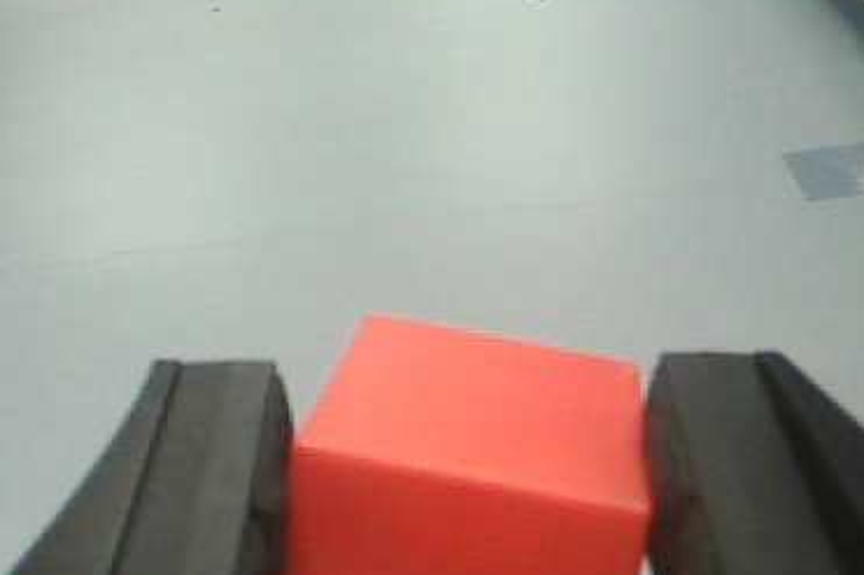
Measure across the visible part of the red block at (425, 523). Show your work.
True size ≈ 3.3 cm
Opposite edges: (290, 514), (645, 540)
Size in pixels = √((645 − 290)² + (540 − 514)²) = 356 px
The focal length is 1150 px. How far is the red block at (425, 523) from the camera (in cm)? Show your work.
Depth = focal length × true size / size in pixels = 1150 × 3.3 / 356 = 10.7 cm
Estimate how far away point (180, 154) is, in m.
2.055
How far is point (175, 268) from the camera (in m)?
1.782
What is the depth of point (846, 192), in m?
1.735
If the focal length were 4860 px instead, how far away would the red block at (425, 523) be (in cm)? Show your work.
Depth = focal length × true size / size in pixels = 4860 × 3.3 / 356 = 45.1 cm
